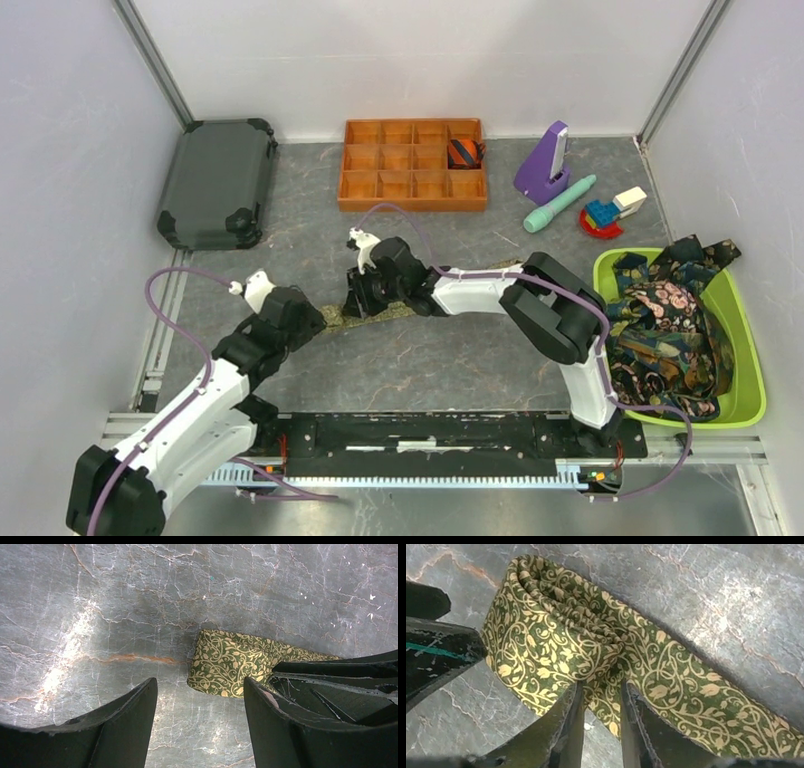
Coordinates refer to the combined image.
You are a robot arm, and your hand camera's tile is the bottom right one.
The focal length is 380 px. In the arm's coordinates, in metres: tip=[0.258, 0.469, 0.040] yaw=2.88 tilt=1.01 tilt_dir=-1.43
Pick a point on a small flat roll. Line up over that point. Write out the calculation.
Small flat roll: pixel (538, 625)
Where the gripper would land: (635, 684)
Offset right in the picture ≈ -0.023 m
Offset up in the picture ≈ 0.026 m
Picture right, in the arm's axes = (cos(yaw), sin(yaw)) = (cos(2.88), sin(2.88)) = (-0.966, 0.259)
Picture up, in the arm's axes = (-sin(yaw), cos(yaw)) = (-0.259, -0.966)
Move = offset right * picture right + offset up * picture up = -0.023 * (-0.966, 0.259) + 0.026 * (-0.259, -0.966) = (0.015, -0.031) m
Target = tip + move = (0.258, 0.469) + (0.015, -0.031) = (0.273, 0.438) m
Distance to move = sqrt(0.015^2 + (-0.031)^2) = 0.034 m
Already lined up (within 0.02 m)? 0.034 >= 0.02, so no
